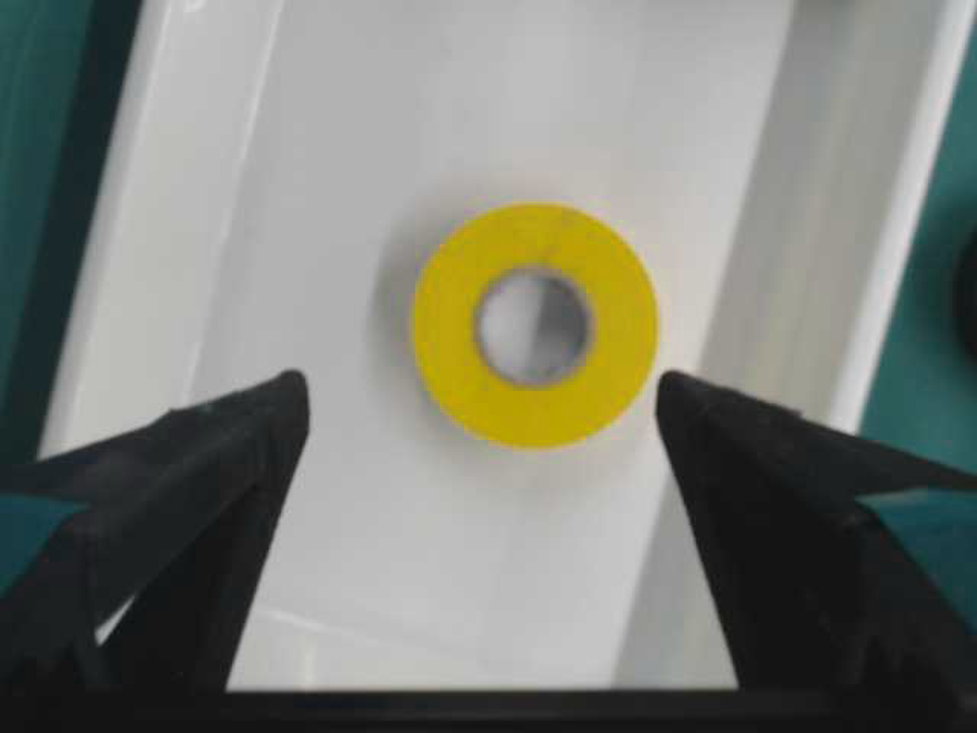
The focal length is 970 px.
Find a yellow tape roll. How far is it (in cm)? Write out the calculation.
Position in the image: (551, 237)
Edges: (412, 326), (657, 326)
Apparent span = 657 - 412 = 245 px
Physical span ≈ 7.3 cm
Distance from the camera = focal length * physical span / apparent span = 970 * 7.3 / 245 = 28.9 cm
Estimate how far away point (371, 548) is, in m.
0.318
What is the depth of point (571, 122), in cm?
30.7
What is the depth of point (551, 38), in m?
0.306
